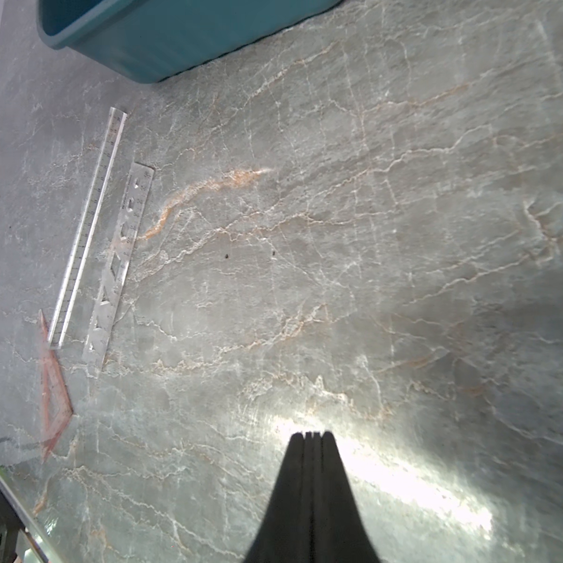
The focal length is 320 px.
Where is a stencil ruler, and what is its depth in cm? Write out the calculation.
Position in the image: (140, 172)
Opposite edges: (90, 363), (143, 165)
Size in pixels = √((143 − 90)² + (363 − 165)²) = 205 px
True size ≈ 15.9 cm
Depth = focal length × true size ÷ size in pixels = 320 × 15.9 ÷ 205 = 24.8 cm
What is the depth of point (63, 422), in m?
0.277
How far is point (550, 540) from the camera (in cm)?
10.7
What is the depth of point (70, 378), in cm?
28.1
